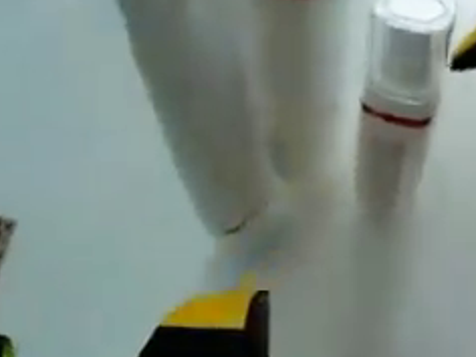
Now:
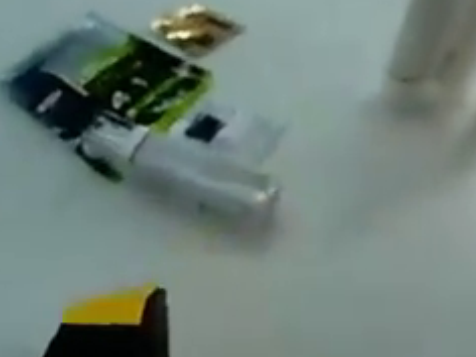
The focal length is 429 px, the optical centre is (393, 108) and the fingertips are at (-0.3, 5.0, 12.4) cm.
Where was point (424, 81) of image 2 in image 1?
[264, 206]
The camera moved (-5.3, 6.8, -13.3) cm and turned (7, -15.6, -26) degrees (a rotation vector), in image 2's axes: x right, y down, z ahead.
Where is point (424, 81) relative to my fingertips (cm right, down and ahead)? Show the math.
Match in image 1: (264, 206)
Lens distortion: small
Without the rotation = (264, 206) rotated by (-7, 15.6, 26) degrees = (339, 214)
Disparity in y = 214 - 81 = 133 px
Pixels from centre = 214 - 108 = 106 px
Depth = (focal length × move down - pixels from centre × move ahead) / disparity = (429 × 6.8 - 106 × (-13.3)) / 133 = (2917.2 - (-1409.8)) / 133 = 4327 / 133 = 32.5 cm
Right of the camera = (x - centre x) × depth / focal length = (424 - 393) × 32.5 / 429 = 2.3 cm
Down from the camera = (y - centre y) × depth / focal length = (81 - 108) × 32.5 / 429 = -2.0 cm
Offset = (right, down, depth) - fingertips = (2.3, -2.0, 32.5) - (-0.3, 5.0, 12.4) = (2.6, -7.0, 20.1) cm
Between the fingers? no
